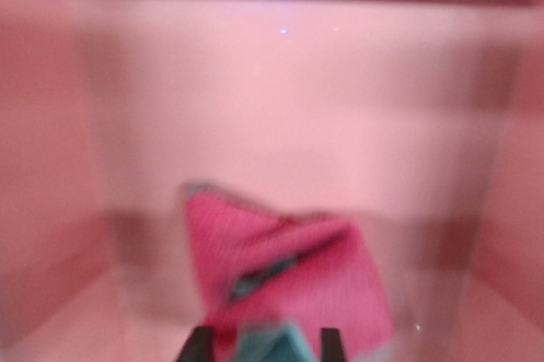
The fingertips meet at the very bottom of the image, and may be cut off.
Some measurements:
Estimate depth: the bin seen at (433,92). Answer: 21.8 centimeters.
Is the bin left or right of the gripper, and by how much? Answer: Right 8.2 centimeters.
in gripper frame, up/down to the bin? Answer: Up 10.8 centimeters.
